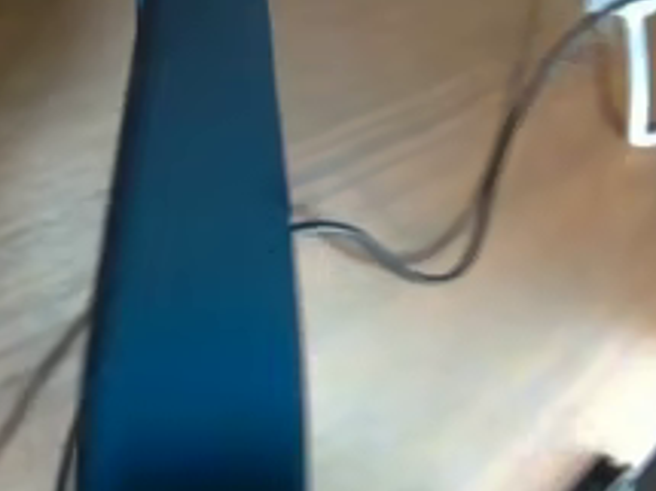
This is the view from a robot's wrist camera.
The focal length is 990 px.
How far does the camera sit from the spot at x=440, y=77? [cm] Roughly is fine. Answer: About 45 cm
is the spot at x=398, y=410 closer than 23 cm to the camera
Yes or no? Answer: No
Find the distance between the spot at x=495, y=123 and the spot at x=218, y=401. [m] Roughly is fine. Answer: About 0.45 m
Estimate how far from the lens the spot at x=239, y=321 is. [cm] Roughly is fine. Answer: About 6 cm
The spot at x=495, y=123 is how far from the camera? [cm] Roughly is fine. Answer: About 50 cm
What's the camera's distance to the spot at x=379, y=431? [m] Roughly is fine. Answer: About 0.48 m
